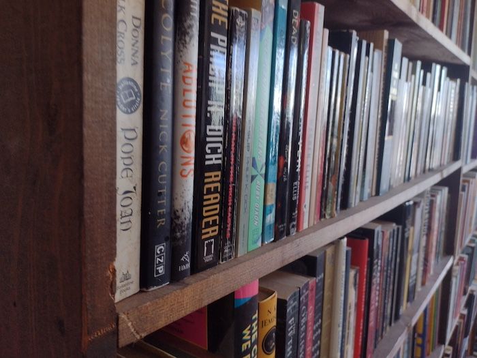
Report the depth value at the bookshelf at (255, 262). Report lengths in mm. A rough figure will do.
774
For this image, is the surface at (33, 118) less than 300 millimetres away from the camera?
No.
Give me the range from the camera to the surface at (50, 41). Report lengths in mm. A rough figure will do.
564
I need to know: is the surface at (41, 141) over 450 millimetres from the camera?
Yes.
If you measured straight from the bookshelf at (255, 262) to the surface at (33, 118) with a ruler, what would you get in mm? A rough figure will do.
325
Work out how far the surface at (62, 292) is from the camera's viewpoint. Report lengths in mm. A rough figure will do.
584
